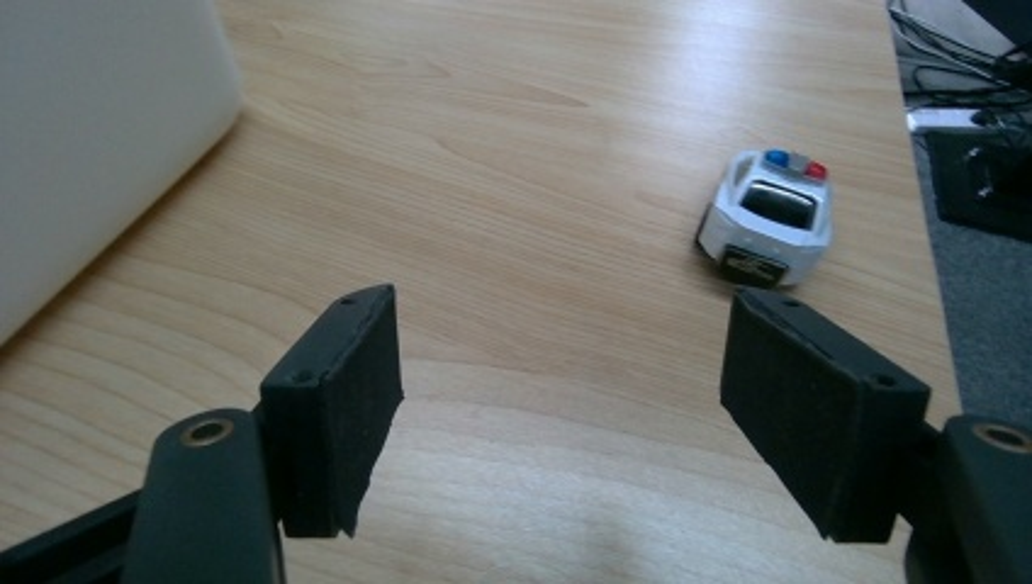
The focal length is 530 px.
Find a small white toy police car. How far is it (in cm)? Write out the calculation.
Location: (765, 229)
Edge pixels: (740, 281), (802, 157)
Size in the image = sqrt((802 - 740)^2 + (281 - 157)^2) = 139 px
True size ≈ 4.6 cm
Depth = focal length * true size / size in the image = 530 * 4.6 / 139 = 17.5 cm
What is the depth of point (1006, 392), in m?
0.883
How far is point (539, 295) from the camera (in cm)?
18.9
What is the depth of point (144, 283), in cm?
18.8
